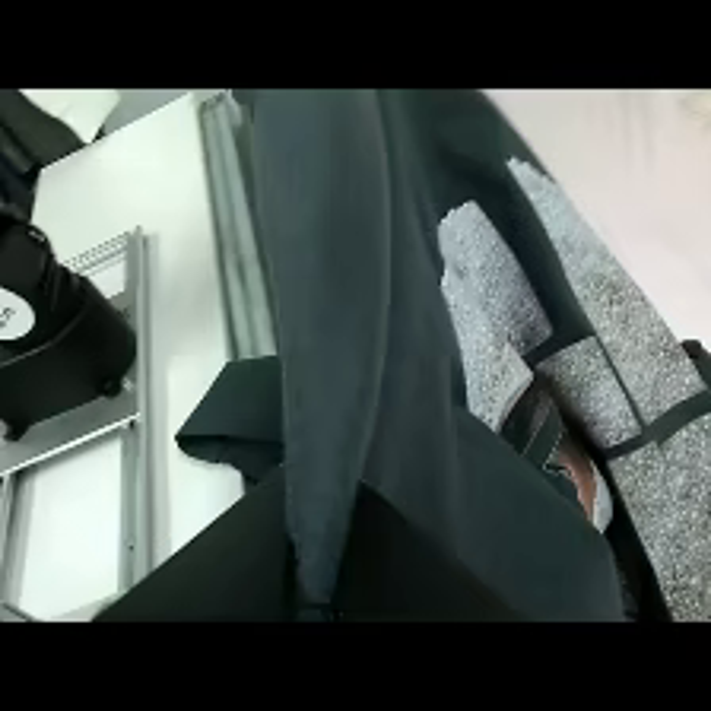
Checking the spot at [74, 318] against the spot at [115, 182], the farther from the camera turns out to be the spot at [115, 182].
The spot at [626, 144] appears at a camera distance of twenty-five inches.
The spot at [626, 176] and the spot at [30, 179] differ in depth, and the closer of them is the spot at [626, 176].
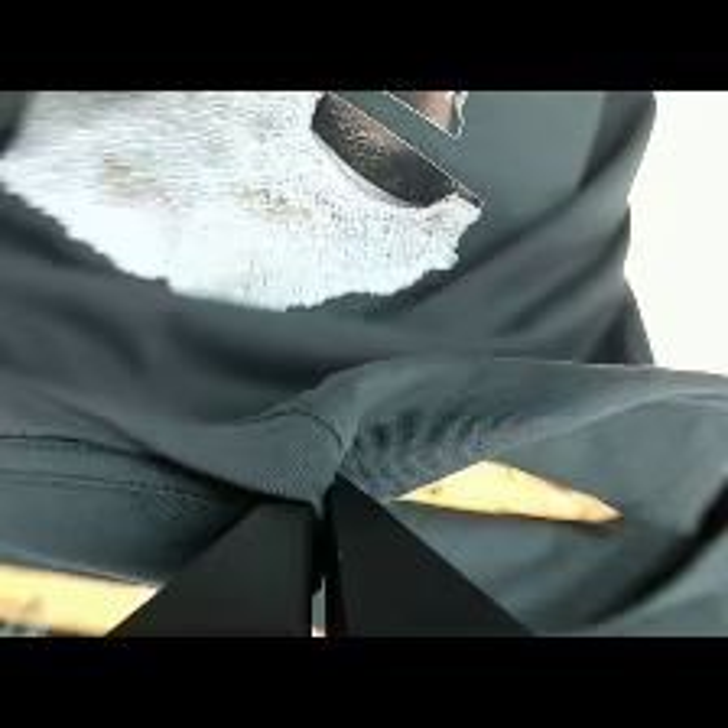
Checking the spot at [219, 112] against the spot at [703, 307], the farther from the camera turns out to be the spot at [703, 307].
The spot at [723, 333] appears at a camera distance of eleven inches.
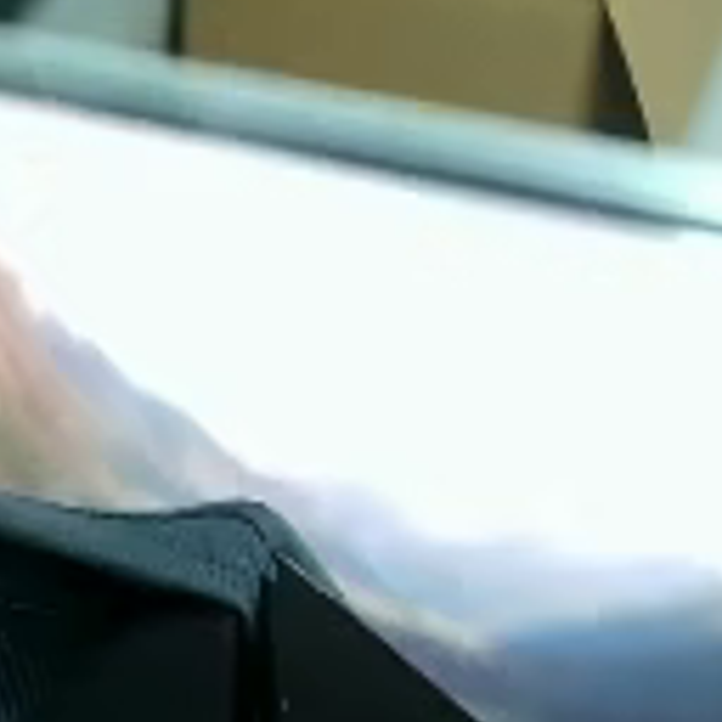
Checking the spot at [448, 138] against the spot at [595, 352], the farther from the camera turns out to be the spot at [448, 138].
The spot at [335, 279] appears at a camera distance of forty-three inches.
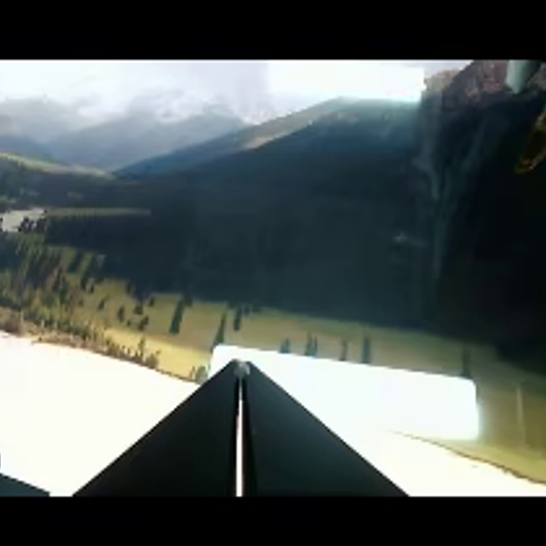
The spot at [393, 388] appears at a camera distance of twenty-two inches.
